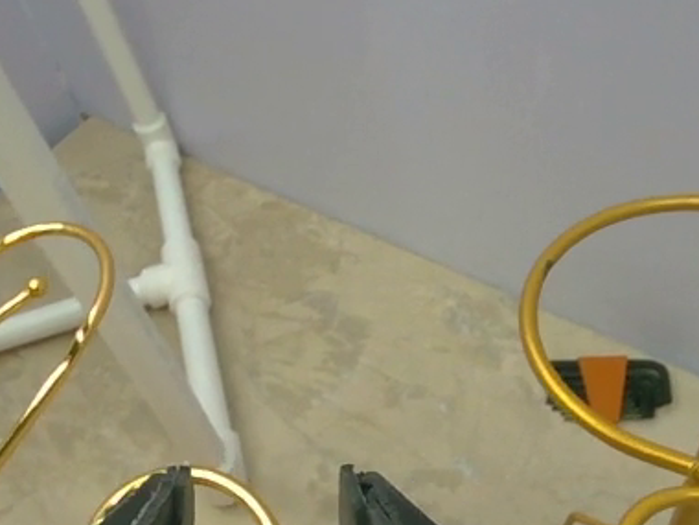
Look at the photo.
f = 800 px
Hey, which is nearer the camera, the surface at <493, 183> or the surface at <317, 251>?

The surface at <493, 183>

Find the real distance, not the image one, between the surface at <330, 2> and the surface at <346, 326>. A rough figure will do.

About 9 inches

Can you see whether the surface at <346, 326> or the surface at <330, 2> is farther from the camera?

The surface at <346, 326>

